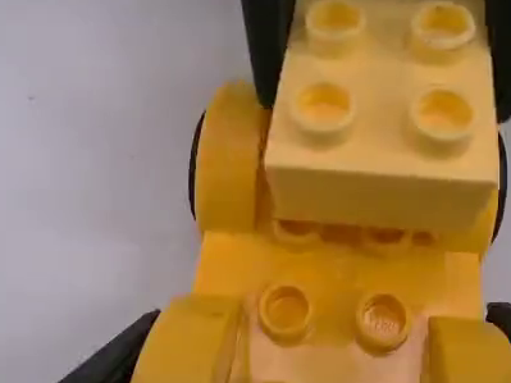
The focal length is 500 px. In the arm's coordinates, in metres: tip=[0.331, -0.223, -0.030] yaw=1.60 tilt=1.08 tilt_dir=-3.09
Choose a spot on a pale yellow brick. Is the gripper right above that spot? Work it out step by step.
Pale yellow brick: pixel (384, 77)
Going straight down, the gripper lands at: (327, 334)
Gap right in the picture ≈ 0.012 m
Gap up in the picture ≈ 0.027 m
Picture right, in the arm's axes = (cos(yaw), sin(yaw)) = (cos(1.60), sin(1.60)) = (-0.029, 1.000)
Picture up, in the arm's axes = (-sin(yaw), cos(yaw)) = (-1.000, -0.029)
Move = gap right × picture right + gap up × picture up = 0.012 × (-0.029, 1.000) + 0.027 × (-1.000, -0.029) = (-0.027, 0.011) m
New position = tip + move = (0.331, -0.223) + (-0.027, 0.011) = (0.304, -0.212) m
Distance to move = √((-0.027)² + 0.011²) = 0.029 m
Lined up (within 0.02 m)? 0.029 ≥ 0.02, so no
